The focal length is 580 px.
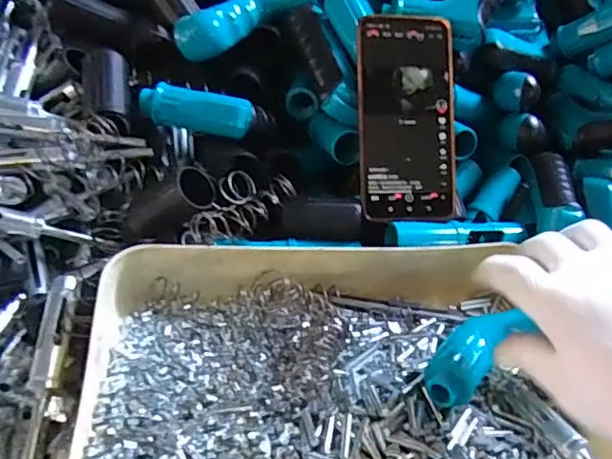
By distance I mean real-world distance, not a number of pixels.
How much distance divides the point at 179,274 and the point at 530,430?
268 mm

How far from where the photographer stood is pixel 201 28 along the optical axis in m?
0.485

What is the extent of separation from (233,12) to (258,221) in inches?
7.20

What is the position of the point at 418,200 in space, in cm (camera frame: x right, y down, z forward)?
(9.1, -2.3, 45.7)

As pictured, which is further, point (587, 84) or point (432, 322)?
point (587, 84)

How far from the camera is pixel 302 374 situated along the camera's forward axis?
0.387m

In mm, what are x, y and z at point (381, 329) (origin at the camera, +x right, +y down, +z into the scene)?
(58, 76, 438)

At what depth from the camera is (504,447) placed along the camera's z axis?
358 millimetres

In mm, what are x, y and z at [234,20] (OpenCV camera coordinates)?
(-58, -174, 498)

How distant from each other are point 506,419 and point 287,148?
0.942 feet

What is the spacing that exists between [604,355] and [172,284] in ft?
0.963

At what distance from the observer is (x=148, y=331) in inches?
16.57

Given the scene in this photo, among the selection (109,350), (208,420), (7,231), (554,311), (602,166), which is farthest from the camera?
(602,166)

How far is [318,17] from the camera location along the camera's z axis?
1.621 feet

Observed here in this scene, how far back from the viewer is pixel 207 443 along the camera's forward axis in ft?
1.129

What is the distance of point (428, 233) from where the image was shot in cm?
44.8

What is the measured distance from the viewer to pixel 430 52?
0.461 m

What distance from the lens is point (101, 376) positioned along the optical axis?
1.233 feet

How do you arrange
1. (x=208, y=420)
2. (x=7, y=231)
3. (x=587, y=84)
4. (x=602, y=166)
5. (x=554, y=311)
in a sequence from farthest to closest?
1. (x=587, y=84)
2. (x=602, y=166)
3. (x=7, y=231)
4. (x=208, y=420)
5. (x=554, y=311)

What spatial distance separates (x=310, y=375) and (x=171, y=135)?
0.235m

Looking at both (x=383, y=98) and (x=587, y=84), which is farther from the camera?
(x=587, y=84)

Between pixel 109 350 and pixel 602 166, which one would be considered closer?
pixel 109 350

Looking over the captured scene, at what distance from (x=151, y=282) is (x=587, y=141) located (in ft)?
1.315
